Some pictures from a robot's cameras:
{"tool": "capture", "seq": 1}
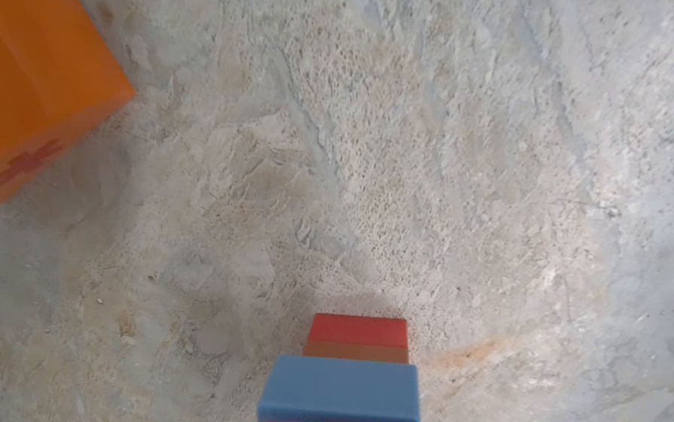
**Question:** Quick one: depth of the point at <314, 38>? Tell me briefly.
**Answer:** 145 millimeters from the camera.

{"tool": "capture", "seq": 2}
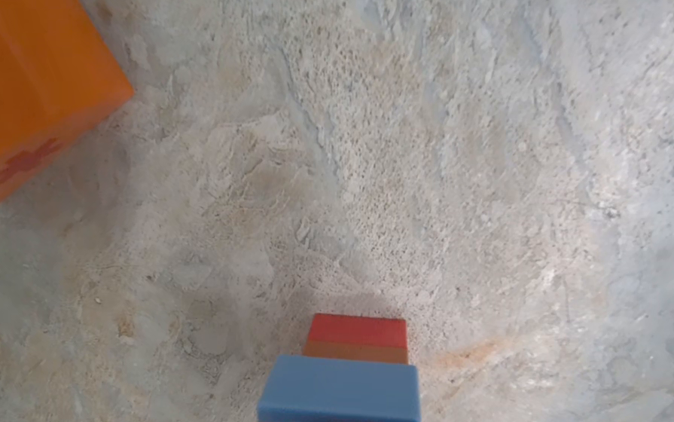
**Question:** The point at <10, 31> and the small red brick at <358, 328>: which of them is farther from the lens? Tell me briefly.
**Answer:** The small red brick at <358, 328>, it's more distant.

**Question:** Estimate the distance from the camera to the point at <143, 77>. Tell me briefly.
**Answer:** 151 millimeters from the camera.

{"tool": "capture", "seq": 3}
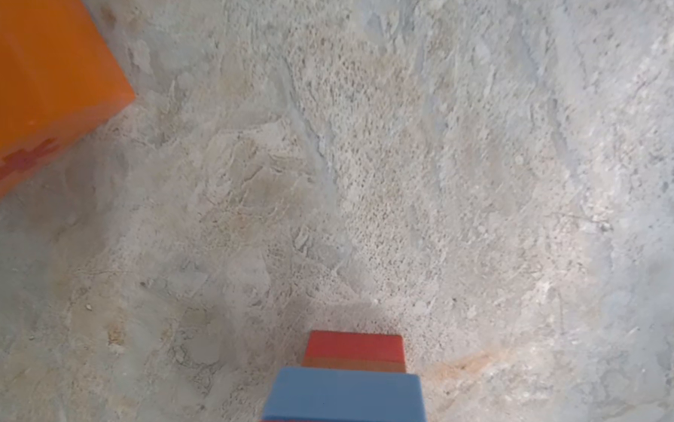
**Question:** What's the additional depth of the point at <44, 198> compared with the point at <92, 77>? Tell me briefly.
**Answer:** My estimate is 20 millimeters.

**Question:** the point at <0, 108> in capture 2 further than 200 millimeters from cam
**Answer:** No

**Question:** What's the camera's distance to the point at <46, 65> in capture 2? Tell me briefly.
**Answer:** It's about 131 millimeters away.

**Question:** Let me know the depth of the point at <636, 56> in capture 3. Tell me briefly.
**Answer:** Approximately 135 millimeters.

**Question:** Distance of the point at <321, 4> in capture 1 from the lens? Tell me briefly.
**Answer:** Estimated at 143 millimeters.

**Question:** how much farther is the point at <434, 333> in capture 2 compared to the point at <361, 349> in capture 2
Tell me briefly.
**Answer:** By about 25 millimeters.

